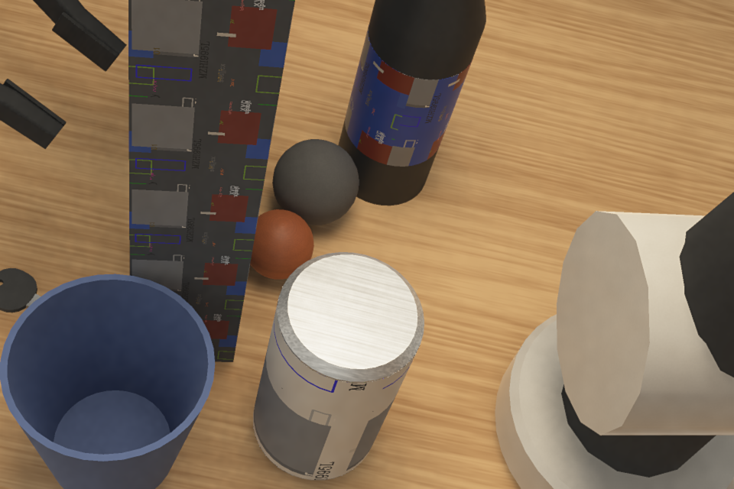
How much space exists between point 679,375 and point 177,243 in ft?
0.736

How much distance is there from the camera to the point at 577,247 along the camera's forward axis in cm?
49.6

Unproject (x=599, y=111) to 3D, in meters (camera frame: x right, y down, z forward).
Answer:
(0.163, -0.093, 0.726)

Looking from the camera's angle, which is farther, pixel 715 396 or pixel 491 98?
pixel 491 98

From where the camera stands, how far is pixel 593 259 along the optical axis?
0.477 meters

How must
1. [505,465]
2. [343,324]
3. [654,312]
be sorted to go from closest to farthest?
[654,312]
[343,324]
[505,465]

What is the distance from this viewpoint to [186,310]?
0.474m

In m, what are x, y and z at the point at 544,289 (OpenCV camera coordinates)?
(0.108, 0.028, 0.632)

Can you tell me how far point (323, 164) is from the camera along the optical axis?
0.589m

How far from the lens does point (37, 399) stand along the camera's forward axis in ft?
1.603

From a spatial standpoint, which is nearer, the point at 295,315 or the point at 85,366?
the point at 295,315

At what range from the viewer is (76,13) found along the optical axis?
528mm

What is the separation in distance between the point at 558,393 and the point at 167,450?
0.214 metres

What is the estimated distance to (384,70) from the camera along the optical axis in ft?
1.825

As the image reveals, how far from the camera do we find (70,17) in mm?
526

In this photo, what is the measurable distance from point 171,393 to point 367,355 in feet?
0.418

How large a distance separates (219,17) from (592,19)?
0.489 meters

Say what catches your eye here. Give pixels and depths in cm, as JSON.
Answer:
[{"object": "can", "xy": [335, 363], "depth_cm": 43.9}]
